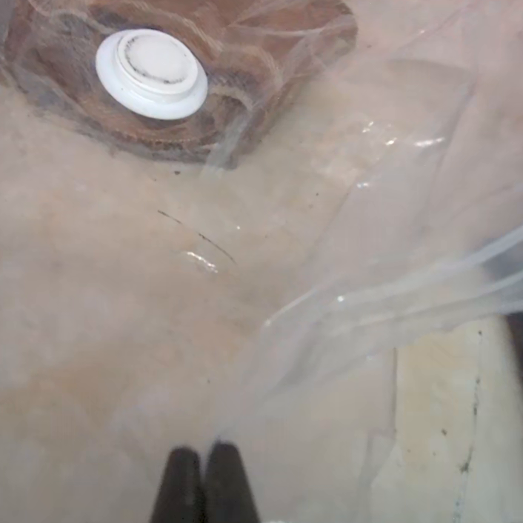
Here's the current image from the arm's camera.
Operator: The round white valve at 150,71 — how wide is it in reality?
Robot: 5.7 centimeters.
